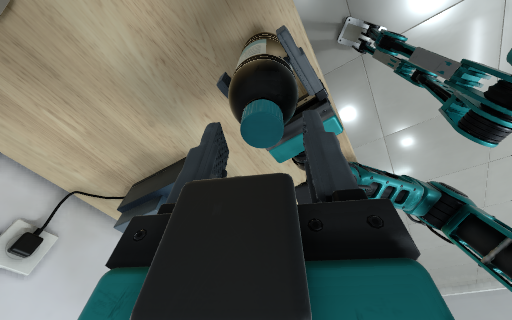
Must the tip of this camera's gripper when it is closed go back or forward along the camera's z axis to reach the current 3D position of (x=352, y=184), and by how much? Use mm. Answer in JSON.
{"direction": "back", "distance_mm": 68}

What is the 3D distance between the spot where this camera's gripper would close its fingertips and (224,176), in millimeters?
44

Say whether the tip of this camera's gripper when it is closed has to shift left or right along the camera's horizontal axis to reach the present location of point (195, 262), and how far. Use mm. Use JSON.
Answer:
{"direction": "left", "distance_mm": 17}

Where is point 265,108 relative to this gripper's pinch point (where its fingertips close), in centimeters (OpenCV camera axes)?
(0.2, -1.6, -0.7)

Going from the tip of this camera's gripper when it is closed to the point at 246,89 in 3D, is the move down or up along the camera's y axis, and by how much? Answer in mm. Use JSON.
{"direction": "up", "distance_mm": 37}

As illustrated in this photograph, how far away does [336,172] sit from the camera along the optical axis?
95mm

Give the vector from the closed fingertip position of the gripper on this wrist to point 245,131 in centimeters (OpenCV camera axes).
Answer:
(-1.3, -0.1, 0.0)

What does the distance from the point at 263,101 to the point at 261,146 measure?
0.034 metres

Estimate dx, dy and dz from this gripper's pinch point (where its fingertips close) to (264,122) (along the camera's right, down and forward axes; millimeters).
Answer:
(1, -7, -6)

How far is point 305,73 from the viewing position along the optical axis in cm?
22.4

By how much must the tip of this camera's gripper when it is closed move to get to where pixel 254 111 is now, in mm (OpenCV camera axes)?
(-6, -14, -9)

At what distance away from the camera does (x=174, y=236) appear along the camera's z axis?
0.153ft

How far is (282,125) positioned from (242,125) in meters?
0.029

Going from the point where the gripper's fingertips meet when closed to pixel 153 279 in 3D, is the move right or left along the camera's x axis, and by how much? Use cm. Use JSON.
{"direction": "left", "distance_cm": 2.5}

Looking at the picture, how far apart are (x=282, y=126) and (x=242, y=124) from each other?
0.095ft

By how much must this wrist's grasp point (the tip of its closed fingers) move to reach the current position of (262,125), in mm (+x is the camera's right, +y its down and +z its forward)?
(0, -5, -4)

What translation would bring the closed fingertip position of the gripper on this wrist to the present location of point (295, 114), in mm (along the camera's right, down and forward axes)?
(45, -38, 113)

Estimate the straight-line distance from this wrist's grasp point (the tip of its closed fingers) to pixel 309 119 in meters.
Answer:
0.037

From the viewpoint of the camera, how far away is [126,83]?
0.343 metres

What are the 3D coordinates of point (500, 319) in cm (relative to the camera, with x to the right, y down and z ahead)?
(301.8, 196.9, 260.2)
